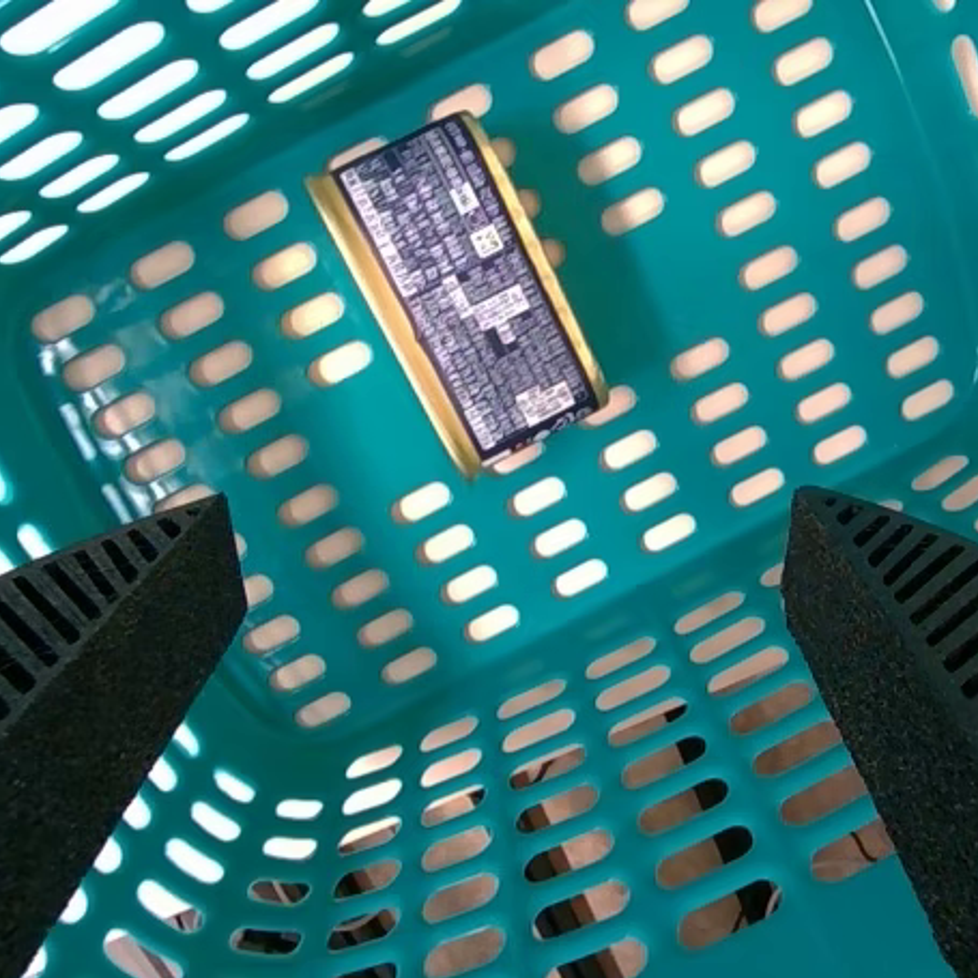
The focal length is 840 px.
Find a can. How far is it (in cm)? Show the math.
Position in the image: (471, 289)
Edges: (387, 145), (539, 434)
Span in the image = √((539 − 387)² + (434 − 145)²) = 327 px
True span ≈ 8.9 cm
Distance from the camera = focal length × true span / span in the image = 840 × 8.9 / 327 = 22.9 cm
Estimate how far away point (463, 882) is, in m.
0.232
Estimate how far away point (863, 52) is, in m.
0.275
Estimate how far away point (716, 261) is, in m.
0.290
